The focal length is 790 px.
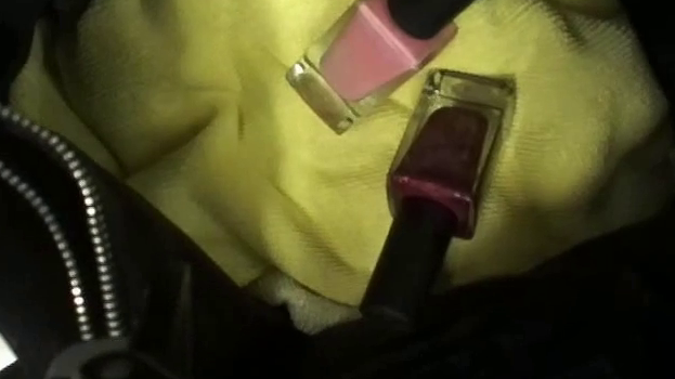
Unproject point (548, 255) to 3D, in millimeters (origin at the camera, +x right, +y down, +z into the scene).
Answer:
(69, 22, 271)

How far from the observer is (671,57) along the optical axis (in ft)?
0.79

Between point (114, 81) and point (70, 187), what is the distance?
0.11 metres

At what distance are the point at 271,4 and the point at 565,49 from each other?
0.09 m

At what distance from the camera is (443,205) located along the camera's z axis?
0.23m

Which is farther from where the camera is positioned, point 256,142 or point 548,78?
point 256,142

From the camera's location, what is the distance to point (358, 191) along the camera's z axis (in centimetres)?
26.7

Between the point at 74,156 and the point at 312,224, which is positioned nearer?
the point at 74,156

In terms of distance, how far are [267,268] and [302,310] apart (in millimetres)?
20

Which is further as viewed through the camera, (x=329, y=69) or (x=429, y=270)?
(x=329, y=69)

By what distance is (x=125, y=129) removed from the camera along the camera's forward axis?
273mm

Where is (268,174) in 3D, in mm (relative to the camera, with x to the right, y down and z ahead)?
(-24, -5, 272)

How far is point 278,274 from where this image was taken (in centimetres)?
27.9

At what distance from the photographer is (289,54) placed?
0.864ft

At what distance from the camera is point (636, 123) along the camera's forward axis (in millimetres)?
252

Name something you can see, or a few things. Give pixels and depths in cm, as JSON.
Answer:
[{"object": "dark-red nail polish bottle", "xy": [445, 156], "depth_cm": 23.6}, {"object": "pink bottle", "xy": [380, 47], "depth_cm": 23.0}]

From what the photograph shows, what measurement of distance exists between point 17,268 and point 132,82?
0.385 ft

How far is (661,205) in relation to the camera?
0.27 m
